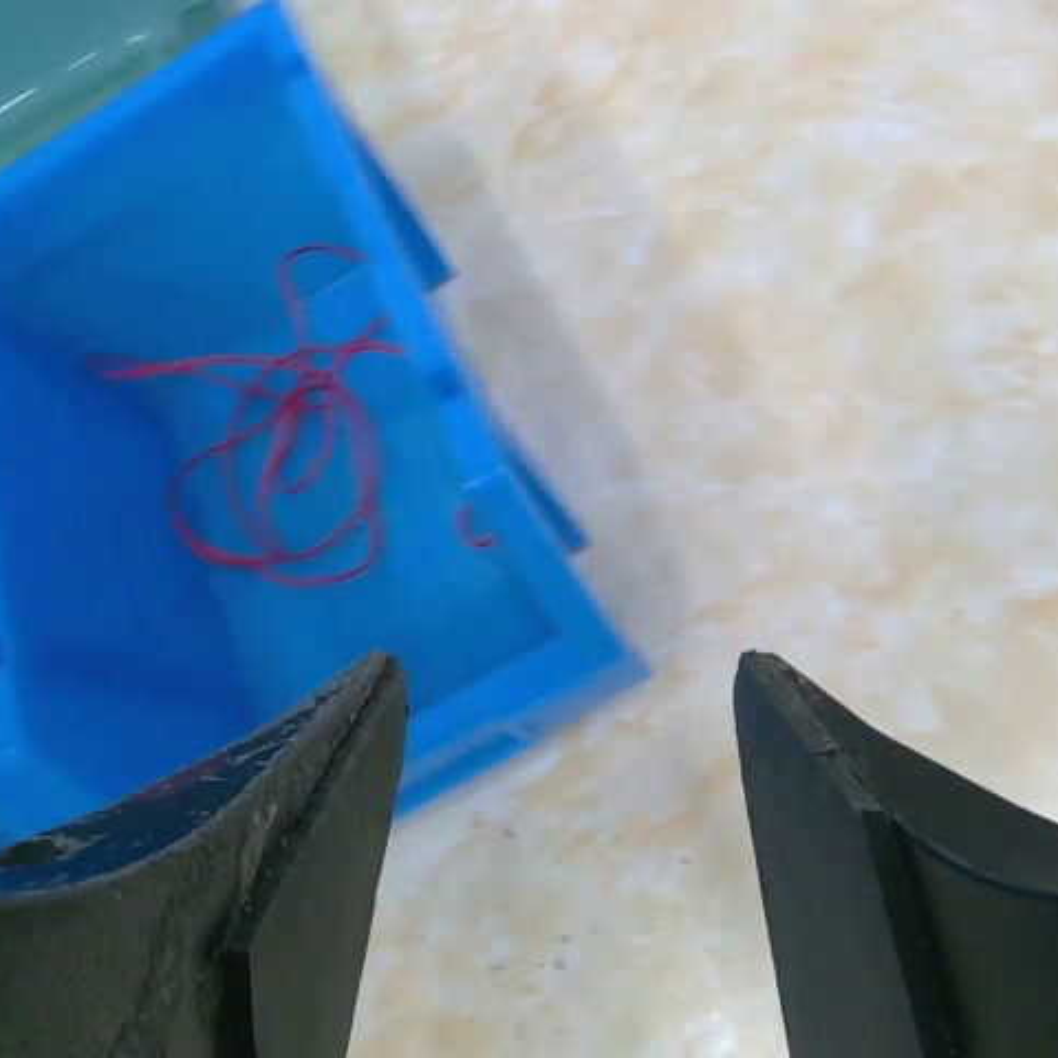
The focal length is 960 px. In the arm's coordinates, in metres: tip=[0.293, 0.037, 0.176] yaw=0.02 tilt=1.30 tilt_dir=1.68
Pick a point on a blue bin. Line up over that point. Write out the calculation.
Blue bin: at (106, 651)
Where the gripper would land: (742, 805)
Gap right in the picture: about -0.178 m
Gap up in the picture: about 0.043 m
Picture right, in the arm's axes = (cos(yaw), sin(yaw)) = (cos(0.02), sin(0.02)) = (1.000, 0.020)
Picture up, in the arm's axes = (-sin(yaw), cos(yaw)) = (-0.020, 1.000)
Move = gap right * picture right + gap up * picture up = -0.178 * (1.000, 0.020) + 0.043 * (-0.020, 1.000) = (-0.179, 0.039) m
Target = tip + move = (0.293, 0.037) + (-0.179, 0.039) = (0.114, 0.076) m
Length of the move = sqrt((-0.179)^2 + 0.039^2) = 0.183 m
Already lined up (within 0.02 m)? 0.183 >= 0.02, so no
